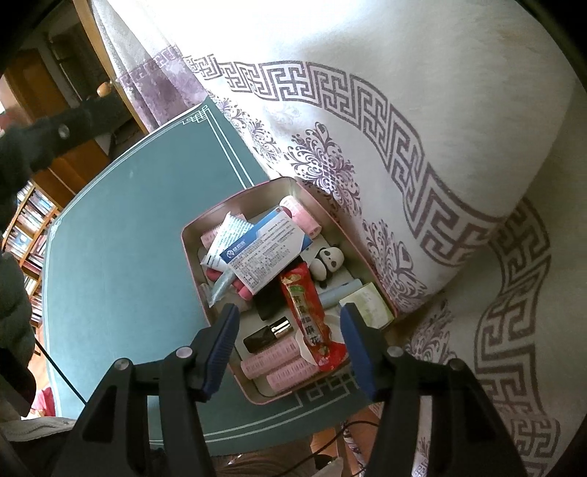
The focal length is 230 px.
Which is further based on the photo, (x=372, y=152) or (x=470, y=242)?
(x=372, y=152)

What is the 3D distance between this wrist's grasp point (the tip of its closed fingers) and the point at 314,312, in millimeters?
107

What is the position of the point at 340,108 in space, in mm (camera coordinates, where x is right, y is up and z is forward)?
(46, 127, 173)

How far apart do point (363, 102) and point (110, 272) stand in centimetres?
51.2

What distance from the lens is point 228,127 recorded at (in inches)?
19.27

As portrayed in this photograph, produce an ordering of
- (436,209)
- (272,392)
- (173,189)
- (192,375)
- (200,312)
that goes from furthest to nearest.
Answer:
(173,189) → (200,312) → (272,392) → (436,209) → (192,375)

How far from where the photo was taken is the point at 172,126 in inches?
21.32

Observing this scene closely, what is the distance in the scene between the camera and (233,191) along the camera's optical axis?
39.7 centimetres

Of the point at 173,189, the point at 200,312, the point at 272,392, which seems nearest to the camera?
the point at 272,392

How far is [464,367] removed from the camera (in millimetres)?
60

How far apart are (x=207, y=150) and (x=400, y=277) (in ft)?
1.557

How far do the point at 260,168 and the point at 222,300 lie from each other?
263 mm

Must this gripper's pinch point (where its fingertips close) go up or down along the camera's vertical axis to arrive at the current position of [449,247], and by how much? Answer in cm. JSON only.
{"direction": "up", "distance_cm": 3.7}

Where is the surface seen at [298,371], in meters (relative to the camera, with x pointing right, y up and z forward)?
(0.010, -0.143, 0.239)

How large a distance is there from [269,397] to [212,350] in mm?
213

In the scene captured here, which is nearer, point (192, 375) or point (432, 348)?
point (192, 375)

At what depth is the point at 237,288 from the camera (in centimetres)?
26.1

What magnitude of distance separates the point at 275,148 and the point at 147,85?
0.577m

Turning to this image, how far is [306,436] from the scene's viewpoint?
22.1cm

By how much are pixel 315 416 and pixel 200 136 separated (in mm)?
622

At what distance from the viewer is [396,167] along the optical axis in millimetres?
134

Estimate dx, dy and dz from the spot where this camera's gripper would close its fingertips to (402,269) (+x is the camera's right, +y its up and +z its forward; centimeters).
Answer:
(9.0, 2.0, 3.7)

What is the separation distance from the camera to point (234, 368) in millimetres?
238

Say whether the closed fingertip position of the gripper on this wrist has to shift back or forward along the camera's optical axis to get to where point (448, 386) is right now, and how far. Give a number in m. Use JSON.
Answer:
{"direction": "back", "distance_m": 0.075}

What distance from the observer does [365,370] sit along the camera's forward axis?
73 millimetres

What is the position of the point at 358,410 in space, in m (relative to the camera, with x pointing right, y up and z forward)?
(0.088, -0.208, 0.227)

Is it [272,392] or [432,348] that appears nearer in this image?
[432,348]
